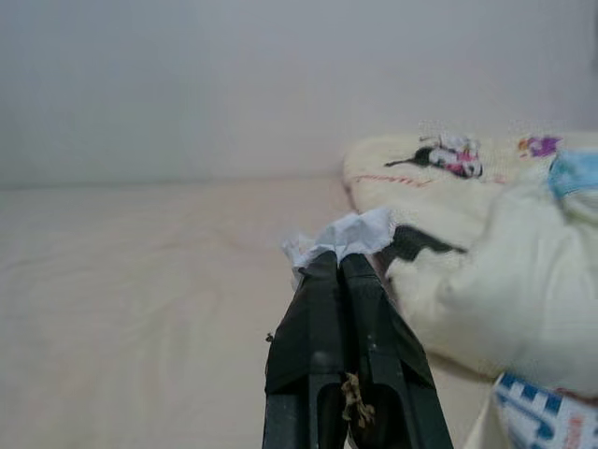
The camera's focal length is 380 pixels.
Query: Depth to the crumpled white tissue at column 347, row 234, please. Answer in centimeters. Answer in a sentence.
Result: I'd say 11.0 centimeters.
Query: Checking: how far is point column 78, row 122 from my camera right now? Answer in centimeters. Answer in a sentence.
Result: The depth is 93.9 centimeters.
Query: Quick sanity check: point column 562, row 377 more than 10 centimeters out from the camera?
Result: Yes.
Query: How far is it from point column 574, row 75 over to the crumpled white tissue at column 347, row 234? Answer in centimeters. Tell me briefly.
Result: Just about 105.2 centimeters.
